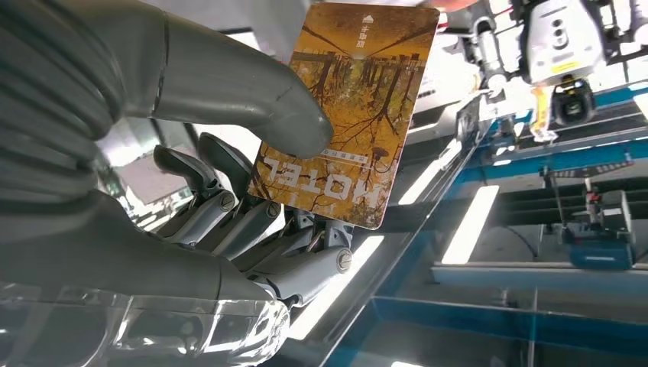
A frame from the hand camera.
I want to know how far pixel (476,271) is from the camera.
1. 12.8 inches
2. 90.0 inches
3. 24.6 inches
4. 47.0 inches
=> 2.
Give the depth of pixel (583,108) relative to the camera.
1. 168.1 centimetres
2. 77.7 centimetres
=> 1.
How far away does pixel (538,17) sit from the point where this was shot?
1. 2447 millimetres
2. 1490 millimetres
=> 2.
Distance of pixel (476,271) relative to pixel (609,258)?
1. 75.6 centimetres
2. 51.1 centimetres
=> 1.
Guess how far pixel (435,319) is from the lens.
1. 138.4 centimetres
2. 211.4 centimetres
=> 2.
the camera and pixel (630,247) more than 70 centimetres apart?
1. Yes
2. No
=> 1.
